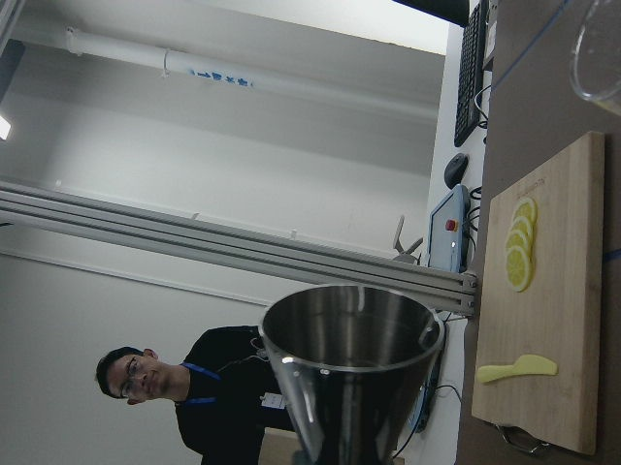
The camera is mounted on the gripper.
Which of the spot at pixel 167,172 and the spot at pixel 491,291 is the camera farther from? spot at pixel 167,172
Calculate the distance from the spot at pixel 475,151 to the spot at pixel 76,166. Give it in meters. 2.44
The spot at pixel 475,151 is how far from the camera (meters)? 1.16
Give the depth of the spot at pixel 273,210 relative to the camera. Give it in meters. 2.77
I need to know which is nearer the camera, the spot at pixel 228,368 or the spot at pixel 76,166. spot at pixel 228,368
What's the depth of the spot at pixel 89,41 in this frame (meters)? 2.55
